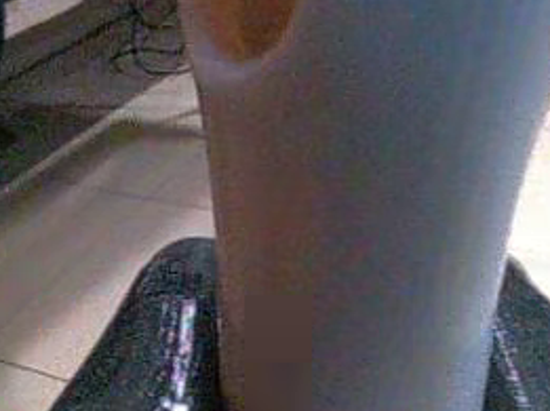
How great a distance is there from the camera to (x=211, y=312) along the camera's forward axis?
7.0cm

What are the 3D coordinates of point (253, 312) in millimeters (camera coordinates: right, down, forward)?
(-1, 7, 59)

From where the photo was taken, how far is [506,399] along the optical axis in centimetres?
6.5

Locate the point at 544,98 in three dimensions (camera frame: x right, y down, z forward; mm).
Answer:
(18, -7, 58)

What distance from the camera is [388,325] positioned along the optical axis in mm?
55

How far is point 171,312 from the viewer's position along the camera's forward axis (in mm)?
69

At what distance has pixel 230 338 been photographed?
6.2 cm

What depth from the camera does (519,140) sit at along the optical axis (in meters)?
0.056

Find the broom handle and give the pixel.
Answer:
[393, 108]

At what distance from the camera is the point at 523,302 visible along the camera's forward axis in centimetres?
7.3

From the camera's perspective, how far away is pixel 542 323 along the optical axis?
0.233 feet
